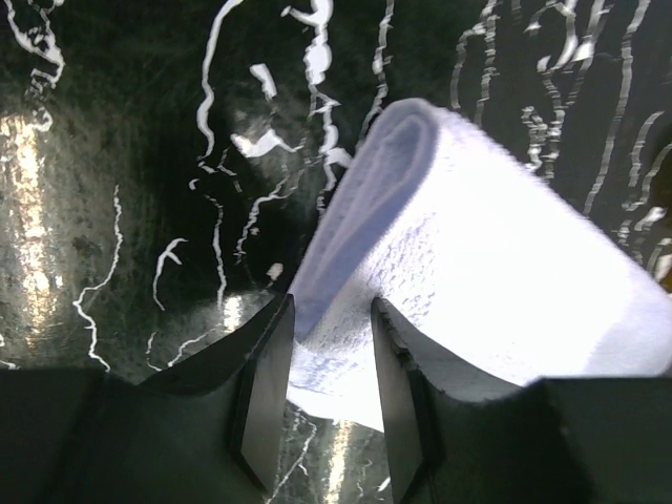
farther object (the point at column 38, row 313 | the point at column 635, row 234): point at column 635, row 234
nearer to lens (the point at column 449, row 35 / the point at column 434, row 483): point at column 434, row 483
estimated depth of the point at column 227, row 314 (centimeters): 15.7
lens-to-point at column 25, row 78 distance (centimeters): 10.9
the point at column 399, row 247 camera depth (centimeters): 13.9
